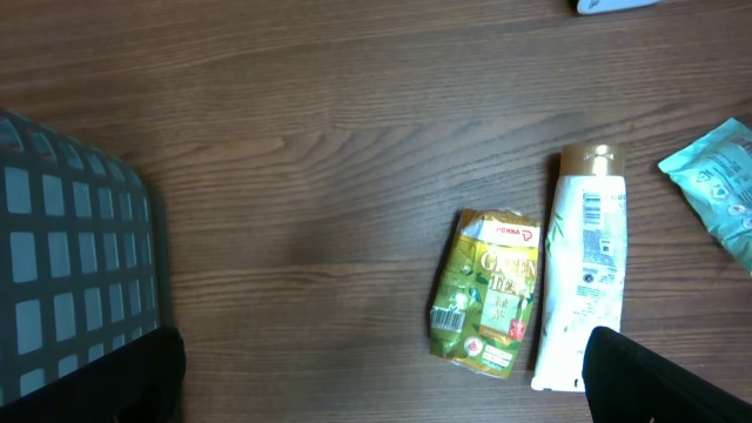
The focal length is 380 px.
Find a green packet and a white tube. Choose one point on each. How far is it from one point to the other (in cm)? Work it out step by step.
Green packet: pixel (482, 309), depth ≈ 31.1 cm
White tube: pixel (585, 240), depth ≈ 30.5 cm
Gap in the image plane ≈ 10.0 cm
Depth gap = 31.1 − 30.5 = 0.6 cm
Straight-line distance = √(gap in the image plane² + depth gap²) = √(10.0² + 0.6²) = 10.0 cm
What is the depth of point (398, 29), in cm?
36.6
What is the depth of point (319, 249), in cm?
35.8
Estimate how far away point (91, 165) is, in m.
0.27
